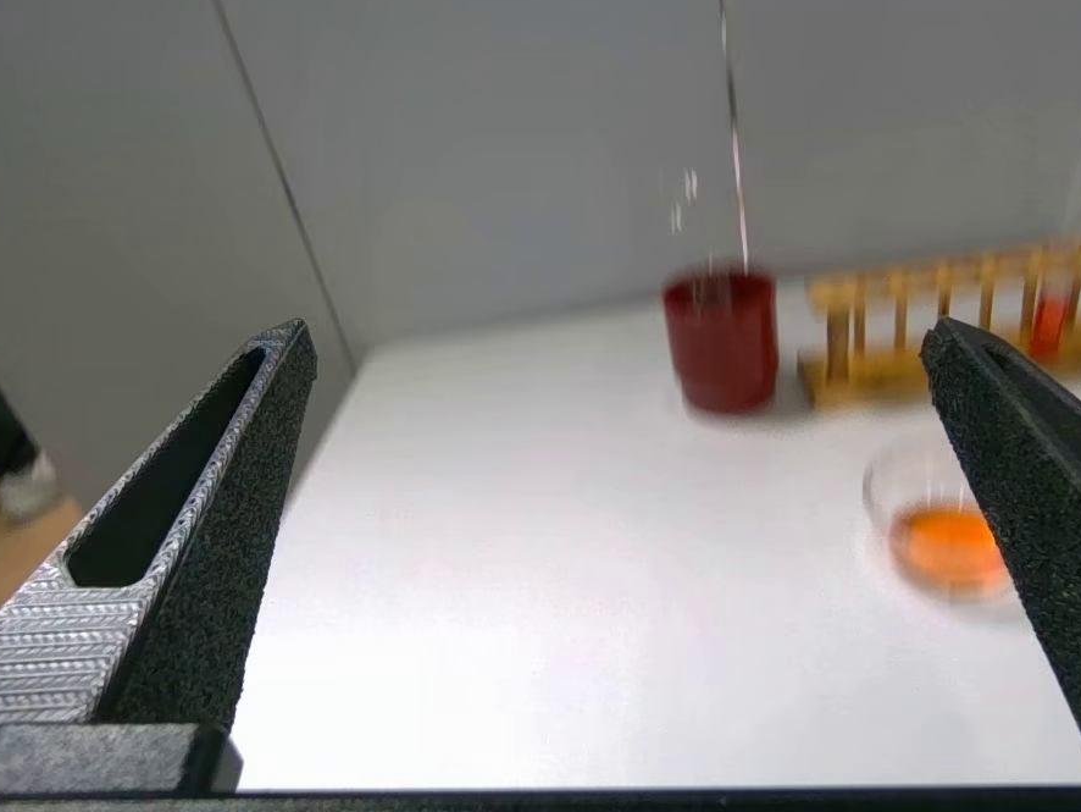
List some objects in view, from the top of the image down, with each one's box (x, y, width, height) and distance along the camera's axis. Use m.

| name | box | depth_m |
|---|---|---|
| dark red cup | [663, 270, 115, 144] | 0.527 |
| clear bowl | [864, 438, 147, 162] | 0.447 |
| orange liquid | [891, 504, 117, 91] | 0.415 |

